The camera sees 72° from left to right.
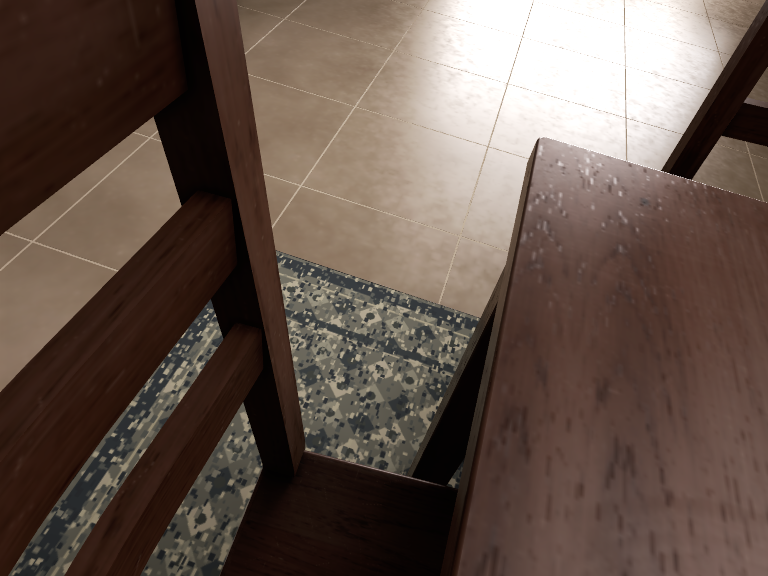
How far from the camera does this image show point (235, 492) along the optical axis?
96.0cm

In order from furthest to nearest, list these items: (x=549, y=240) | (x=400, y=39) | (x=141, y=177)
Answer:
(x=400, y=39) > (x=141, y=177) > (x=549, y=240)

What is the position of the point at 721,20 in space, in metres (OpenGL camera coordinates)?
(1.927, 1.527, -3.001)

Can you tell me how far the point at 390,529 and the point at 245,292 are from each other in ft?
1.05

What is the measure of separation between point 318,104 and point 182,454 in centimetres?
171.0

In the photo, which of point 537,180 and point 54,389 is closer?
point 54,389

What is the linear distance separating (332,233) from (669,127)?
59.88 inches

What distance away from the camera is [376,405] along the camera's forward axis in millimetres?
1114

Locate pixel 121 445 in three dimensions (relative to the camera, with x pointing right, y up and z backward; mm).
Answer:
(-492, -295, -984)

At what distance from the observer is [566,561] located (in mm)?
242

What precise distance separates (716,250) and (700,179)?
1.75 meters

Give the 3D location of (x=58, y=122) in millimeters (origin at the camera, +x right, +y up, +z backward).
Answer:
(-105, 53, -170)

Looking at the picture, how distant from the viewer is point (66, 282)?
3.959 ft

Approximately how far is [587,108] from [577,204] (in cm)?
191.8

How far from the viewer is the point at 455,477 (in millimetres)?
1038

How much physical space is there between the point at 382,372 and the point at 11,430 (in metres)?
1.00

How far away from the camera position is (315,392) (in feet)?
3.65

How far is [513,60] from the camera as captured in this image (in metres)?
2.28

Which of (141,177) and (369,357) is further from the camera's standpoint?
(141,177)

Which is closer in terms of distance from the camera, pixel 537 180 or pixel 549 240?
pixel 549 240

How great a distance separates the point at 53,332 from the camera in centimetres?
112.0

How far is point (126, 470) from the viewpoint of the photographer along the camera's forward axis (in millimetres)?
957

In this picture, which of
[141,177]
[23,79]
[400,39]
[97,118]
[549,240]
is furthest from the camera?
[400,39]
